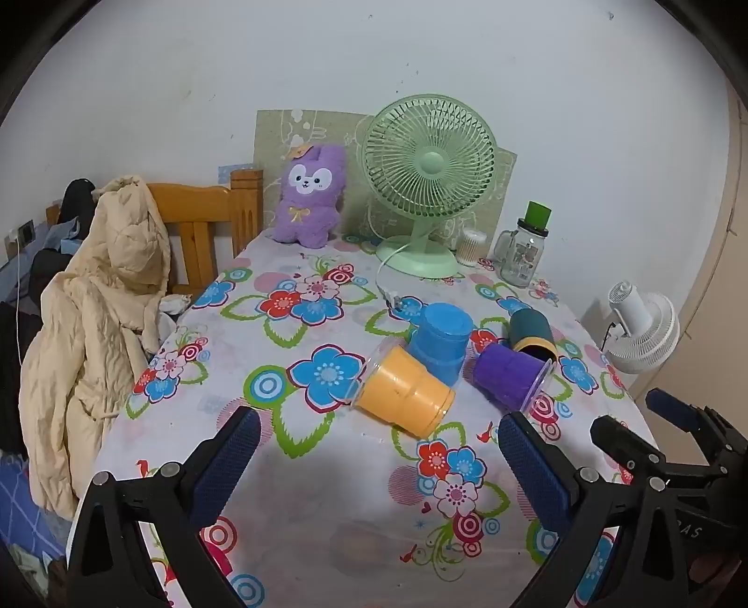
> To retreat from the dark teal cup at (533, 335), should a gripper at the image's centre head right or left in the picture? Format: JSON
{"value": "left"}
> Which of the dark teal cup at (533, 335) or the green desk fan has the larger y coordinate if y increases upward in the image? Format: JSON
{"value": "the green desk fan"}
